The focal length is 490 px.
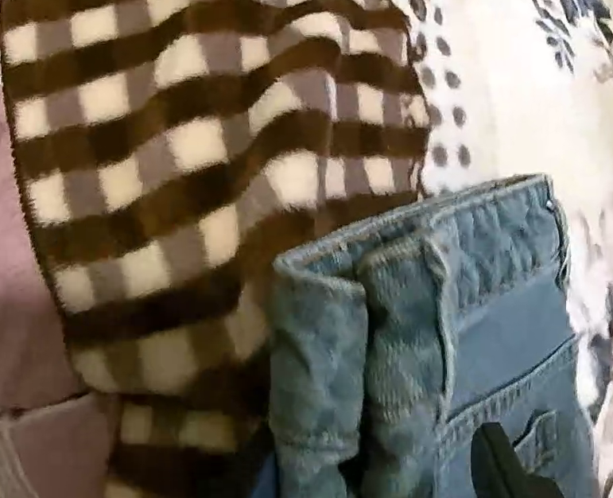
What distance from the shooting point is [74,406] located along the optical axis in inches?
5.33

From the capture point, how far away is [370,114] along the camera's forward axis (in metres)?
0.189

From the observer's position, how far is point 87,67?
14.4 centimetres

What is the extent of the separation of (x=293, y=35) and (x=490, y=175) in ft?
0.403

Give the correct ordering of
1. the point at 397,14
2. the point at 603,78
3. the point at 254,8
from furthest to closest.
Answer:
the point at 603,78 → the point at 397,14 → the point at 254,8

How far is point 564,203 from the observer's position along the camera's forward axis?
266mm

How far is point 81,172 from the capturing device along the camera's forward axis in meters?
0.141

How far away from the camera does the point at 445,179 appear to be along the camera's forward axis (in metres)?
0.212

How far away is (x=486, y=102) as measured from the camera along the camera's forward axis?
235 mm

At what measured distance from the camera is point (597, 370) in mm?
264

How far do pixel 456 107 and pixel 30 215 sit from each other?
189mm

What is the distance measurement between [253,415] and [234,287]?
3.8 cm

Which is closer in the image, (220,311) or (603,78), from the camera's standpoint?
(220,311)

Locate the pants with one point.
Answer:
(423, 371)

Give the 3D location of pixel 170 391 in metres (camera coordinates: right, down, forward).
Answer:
(-0.042, 0.041, 0.137)

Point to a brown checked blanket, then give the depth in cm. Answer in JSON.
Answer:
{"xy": [184, 85], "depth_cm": 15.1}

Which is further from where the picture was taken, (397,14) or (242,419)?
(397,14)

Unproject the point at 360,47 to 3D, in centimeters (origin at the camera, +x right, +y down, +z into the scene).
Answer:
(2.0, -8.5, 19.0)
